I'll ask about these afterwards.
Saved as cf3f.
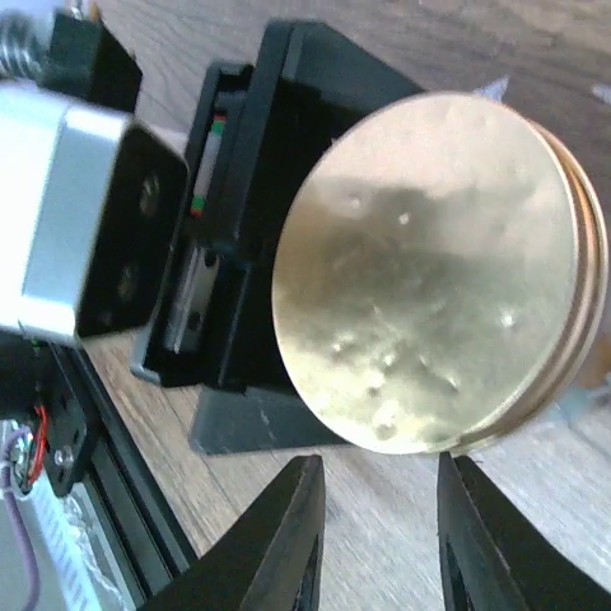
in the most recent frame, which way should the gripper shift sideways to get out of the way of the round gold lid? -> Left.
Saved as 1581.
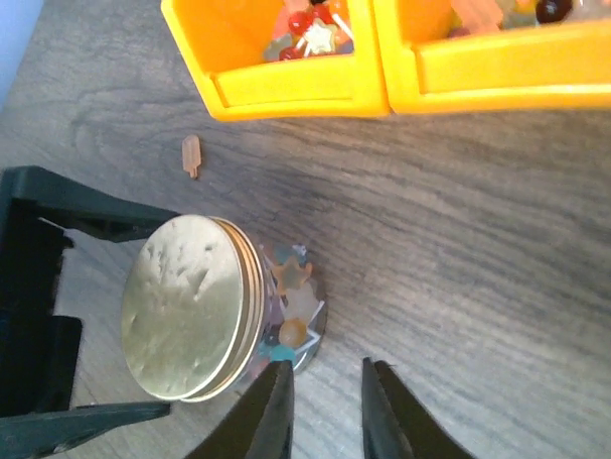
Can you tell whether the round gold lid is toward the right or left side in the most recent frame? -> Left.
